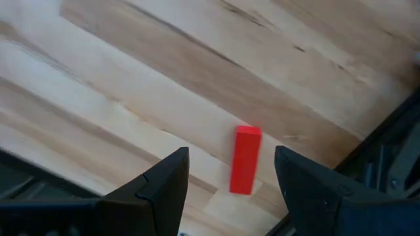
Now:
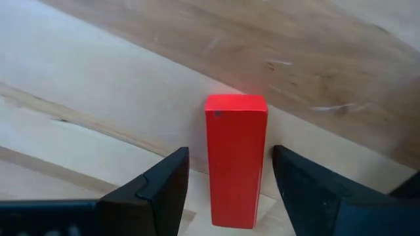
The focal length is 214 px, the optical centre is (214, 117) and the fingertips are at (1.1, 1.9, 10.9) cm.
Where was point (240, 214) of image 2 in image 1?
[244, 187]
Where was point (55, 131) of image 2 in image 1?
[157, 134]
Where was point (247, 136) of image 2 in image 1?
[253, 145]
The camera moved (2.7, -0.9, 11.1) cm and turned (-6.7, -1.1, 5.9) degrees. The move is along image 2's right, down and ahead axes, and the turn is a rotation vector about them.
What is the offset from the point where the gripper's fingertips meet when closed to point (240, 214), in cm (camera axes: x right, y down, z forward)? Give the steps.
In image 1: (244, 187)
Lens distortion: small
Without the rotation = (244, 187) rotated by (6.7, 1.1, -5.9) degrees = (253, 157)
Parallax in y = 157 - 214 = -57 px
Pixels from centre = 157 - 117 = 40 px
Depth = (focal length * move down - pixels from centre * move ahead) / parallax = (214 * (-0.9) - 40 * 11.1) / (-57) = (-192.6 - 444) / (-57) = -636.6 / (-57) = 11.2 cm
Right of the camera = (x - centre x) * depth / focal length = (240 - 214) * 11.2 / 214 = 1.4 cm
Down from the camera = (y - centre y) * depth / focal length = (214 - 117) * 11.2 / 214 = 5.1 cm
Offset = (right, down, depth) - fingertips = (1.4, 5.1, 11.2) - (1.1, 1.9, 10.9) = (0.3, 3.2, 0.3) cm
Between the fingers? no
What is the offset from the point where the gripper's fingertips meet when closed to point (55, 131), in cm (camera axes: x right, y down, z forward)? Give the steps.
In image 1: (157, 134)
Lens distortion: small
Without the rotation = (157, 134) rotated by (6.7, 1.1, -5.9) degrees = (162, 114)
Parallax in x = 162 - 55 = 107 px
Pixels from centre = 162 - 214 = -52 px
Depth = (focal length * move right - pixels from centre * move ahead) / parallax = (214 * 2.7 - (-52) * 11.1) / 107 = (577.8 - (-577.2)) / 107 = 1155 / 107 = 10.8 cm
Right of the camera = (x - centre x) * depth / focal length = (55 - 214) * 10.8 / 214 = -8.0 cm
Down from the camera = (y - centre y) * depth / focal length = (131 - 117) * 10.8 / 214 = 0.7 cm
Offset = (right, down, depth) - fingertips = (-8.0, 0.7, 10.8) - (1.1, 1.9, 10.9) = (-9.1, -1.2, -0.1) cm
Between the fingers? no
